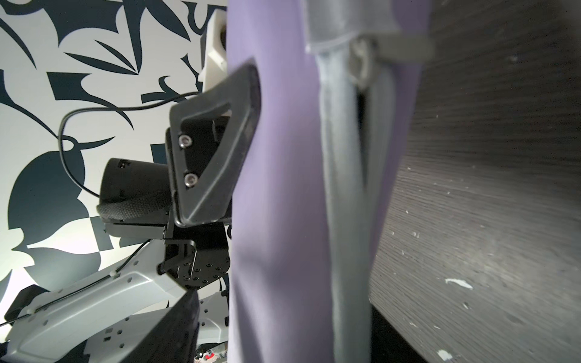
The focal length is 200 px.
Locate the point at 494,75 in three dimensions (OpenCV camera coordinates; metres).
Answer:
(0.114, -0.054, 0.108)

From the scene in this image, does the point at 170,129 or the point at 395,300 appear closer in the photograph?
the point at 170,129

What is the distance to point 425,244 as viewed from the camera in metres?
0.16

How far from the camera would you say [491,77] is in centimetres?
10.9

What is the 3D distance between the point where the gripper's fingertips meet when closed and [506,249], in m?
0.13

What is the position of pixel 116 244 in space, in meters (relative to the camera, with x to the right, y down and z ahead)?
(-0.460, 0.161, 0.570)

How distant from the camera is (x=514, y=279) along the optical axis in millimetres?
111

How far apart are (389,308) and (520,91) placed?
0.612 feet

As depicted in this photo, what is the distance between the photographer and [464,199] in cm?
12.8

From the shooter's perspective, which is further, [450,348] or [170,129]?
[450,348]

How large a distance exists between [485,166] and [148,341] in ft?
0.59

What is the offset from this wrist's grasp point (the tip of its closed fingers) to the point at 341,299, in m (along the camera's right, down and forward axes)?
(0.016, -0.021, -0.040)

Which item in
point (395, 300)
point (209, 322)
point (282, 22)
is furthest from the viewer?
point (209, 322)

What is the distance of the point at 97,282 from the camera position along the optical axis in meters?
0.25

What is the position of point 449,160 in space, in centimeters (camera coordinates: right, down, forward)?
(11.1, -1.4, 13.3)

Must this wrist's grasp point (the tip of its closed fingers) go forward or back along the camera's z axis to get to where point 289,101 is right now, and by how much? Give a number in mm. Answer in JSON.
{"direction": "back", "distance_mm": 41}

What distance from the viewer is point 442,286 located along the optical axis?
5.85 inches

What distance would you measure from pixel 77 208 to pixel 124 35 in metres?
0.42

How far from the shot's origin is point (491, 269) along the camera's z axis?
0.394 ft

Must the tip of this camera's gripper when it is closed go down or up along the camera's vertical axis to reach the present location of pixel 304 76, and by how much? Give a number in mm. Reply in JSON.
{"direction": "up", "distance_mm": 76}

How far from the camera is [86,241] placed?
1.788 feet

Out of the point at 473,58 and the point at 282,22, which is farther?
the point at 473,58

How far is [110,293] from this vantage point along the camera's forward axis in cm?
24.0

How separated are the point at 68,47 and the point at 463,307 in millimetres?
786

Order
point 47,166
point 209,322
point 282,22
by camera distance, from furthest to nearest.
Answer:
1. point 47,166
2. point 209,322
3. point 282,22

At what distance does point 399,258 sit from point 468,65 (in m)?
0.14

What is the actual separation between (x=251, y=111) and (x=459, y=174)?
5.49 inches
